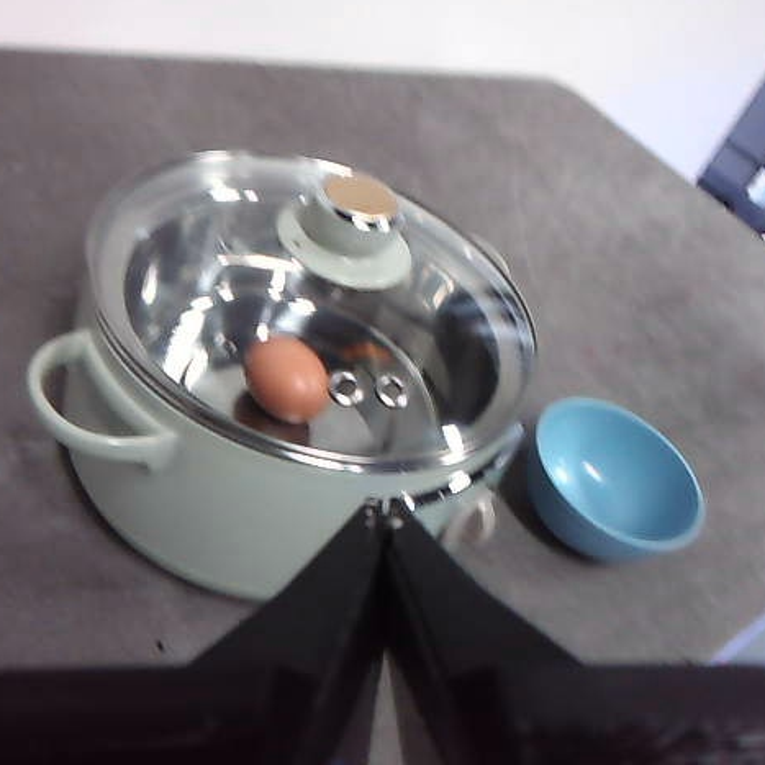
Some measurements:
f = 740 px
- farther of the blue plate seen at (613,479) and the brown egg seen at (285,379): the blue plate
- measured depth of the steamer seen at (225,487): 32 centimetres
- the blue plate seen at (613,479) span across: 11 centimetres
